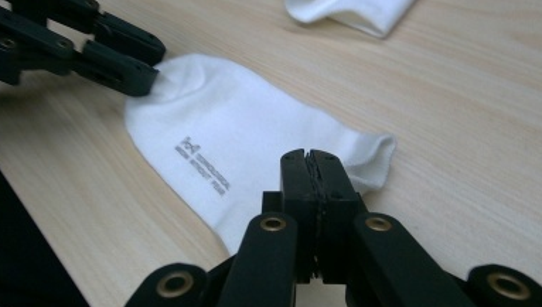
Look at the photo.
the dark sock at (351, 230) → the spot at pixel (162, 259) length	dark sock not found
